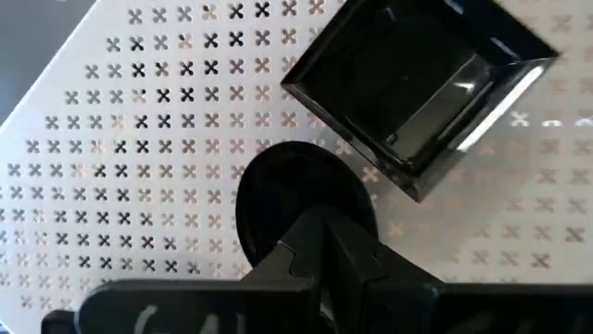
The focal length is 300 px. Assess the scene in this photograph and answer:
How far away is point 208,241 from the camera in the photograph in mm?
136

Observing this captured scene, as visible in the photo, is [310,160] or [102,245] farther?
[102,245]

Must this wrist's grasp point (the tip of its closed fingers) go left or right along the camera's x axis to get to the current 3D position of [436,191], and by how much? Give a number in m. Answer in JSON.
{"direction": "right", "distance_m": 0.045}

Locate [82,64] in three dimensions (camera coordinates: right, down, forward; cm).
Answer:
(-9.7, -4.7, 13.3)

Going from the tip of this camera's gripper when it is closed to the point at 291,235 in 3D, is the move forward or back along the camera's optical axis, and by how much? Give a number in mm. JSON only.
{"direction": "back", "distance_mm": 31}

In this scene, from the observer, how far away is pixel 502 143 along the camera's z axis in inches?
4.48

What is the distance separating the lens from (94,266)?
0.14 metres

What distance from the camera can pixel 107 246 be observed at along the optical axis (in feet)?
0.47

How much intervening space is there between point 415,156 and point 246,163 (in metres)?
0.07

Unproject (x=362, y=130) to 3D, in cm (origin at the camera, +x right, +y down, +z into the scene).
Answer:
(2.3, -1.4, 10.6)

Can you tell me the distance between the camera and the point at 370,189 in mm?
124

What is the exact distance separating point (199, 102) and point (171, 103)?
0.01 metres

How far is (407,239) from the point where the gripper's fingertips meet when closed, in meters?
0.04

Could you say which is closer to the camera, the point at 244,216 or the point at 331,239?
the point at 331,239

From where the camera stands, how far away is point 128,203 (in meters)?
0.14

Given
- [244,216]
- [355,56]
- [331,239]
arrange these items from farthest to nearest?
[244,216]
[355,56]
[331,239]

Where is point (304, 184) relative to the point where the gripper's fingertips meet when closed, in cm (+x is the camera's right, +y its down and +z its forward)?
(-0.8, -1.3, 1.2)

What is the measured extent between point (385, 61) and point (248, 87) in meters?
0.06

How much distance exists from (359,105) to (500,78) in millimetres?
49

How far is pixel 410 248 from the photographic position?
0.403 ft

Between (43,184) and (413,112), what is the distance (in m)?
0.17

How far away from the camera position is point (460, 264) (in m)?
0.12

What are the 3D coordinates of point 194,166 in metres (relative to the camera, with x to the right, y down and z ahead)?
(-0.046, -0.001, 0.133)

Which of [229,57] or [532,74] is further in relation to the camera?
[229,57]

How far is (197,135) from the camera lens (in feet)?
0.43

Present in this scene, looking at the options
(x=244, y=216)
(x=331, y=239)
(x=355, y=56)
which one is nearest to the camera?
(x=331, y=239)

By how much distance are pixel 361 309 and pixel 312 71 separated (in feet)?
0.25
